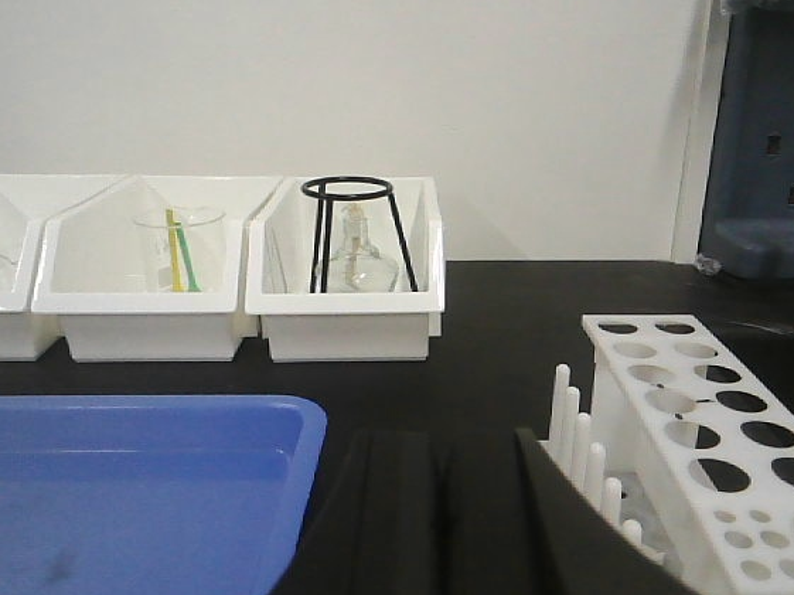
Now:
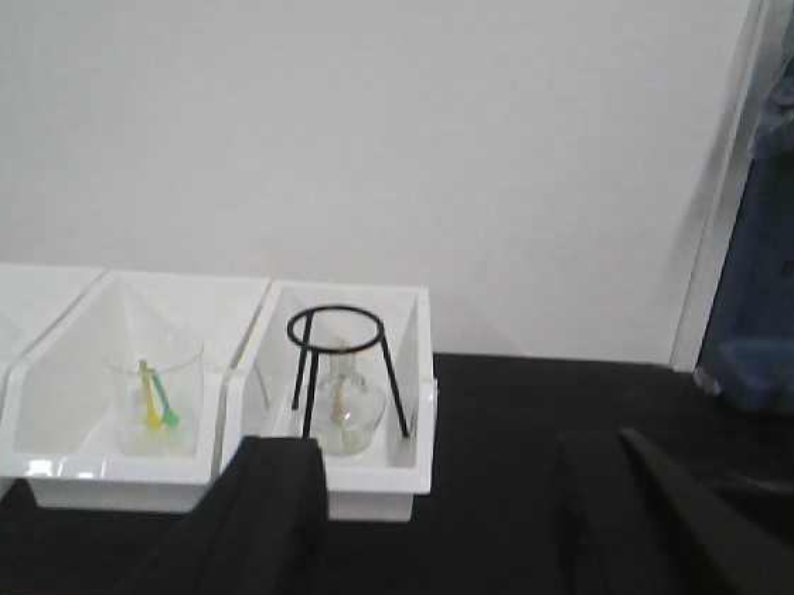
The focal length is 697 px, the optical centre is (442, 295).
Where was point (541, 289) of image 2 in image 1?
[541, 188]
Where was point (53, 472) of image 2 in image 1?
[88, 308]
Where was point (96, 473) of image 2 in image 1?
[130, 308]
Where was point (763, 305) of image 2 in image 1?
[754, 185]
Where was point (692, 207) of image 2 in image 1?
[678, 94]
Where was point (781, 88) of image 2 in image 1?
out of view
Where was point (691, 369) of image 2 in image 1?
[692, 260]
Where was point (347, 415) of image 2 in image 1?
[361, 275]
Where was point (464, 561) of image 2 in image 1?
[481, 381]
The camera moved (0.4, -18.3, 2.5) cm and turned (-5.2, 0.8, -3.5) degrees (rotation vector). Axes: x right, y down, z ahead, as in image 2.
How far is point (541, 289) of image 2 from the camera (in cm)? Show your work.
In image 1: (541, 188)
Lens distortion: small
With the camera's turn undone = (541, 188) rotated by (5.2, -0.8, 3.5) degrees = (541, 129)
Disparity in y = 129 - 289 = -160 px
Pixels from centre = 129 - 295 = -166 px
Depth = (focal length × move down - pixels from centre × move ahead) / disparity = (697 × (-18.3) - (-166) × 2.5) / (-160) = (-12755.1 - (-415)) / (-160) = -12340.1 / (-160) = 77.1 cm
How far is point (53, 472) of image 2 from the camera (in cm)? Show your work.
In image 1: (88, 308)
Lens distortion: small
With the camera's turn undone = (88, 308) rotated by (5.2, -0.8, 3.5) degrees = (76, 222)
Disparity in y = 222 - 472 = -250 px
Pixels from centre = 222 - 295 = -73 px
Depth = (focal length × move down - pixels from centre × move ahead) / disparity = (697 × (-18.3) - (-73) × 2.5) / (-250) = (-12755.1 - (-182.5)) / (-250) = -12572.6 / (-250) = 50.3 cm
